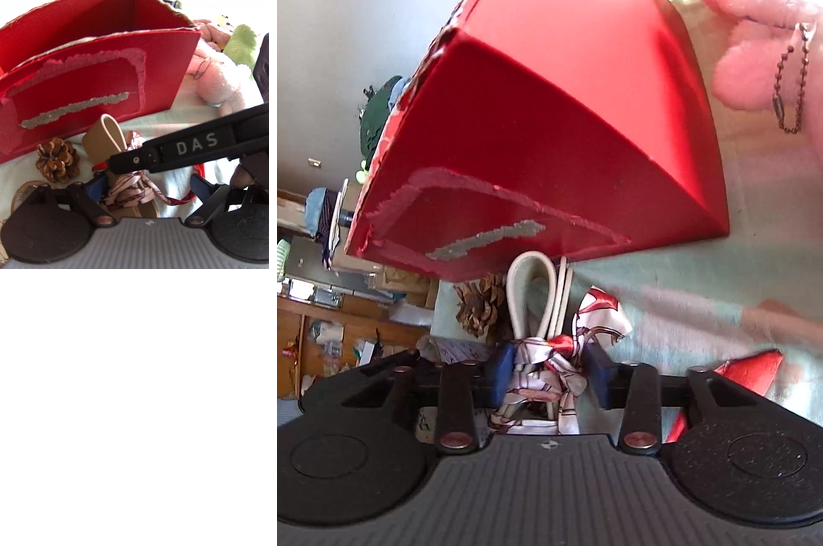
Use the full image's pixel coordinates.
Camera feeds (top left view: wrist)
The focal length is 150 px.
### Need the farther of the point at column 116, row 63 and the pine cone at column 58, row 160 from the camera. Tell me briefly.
The pine cone at column 58, row 160 is more distant.

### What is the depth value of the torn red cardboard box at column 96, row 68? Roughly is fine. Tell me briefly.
I'd say 12 cm.

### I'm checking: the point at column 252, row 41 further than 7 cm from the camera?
yes

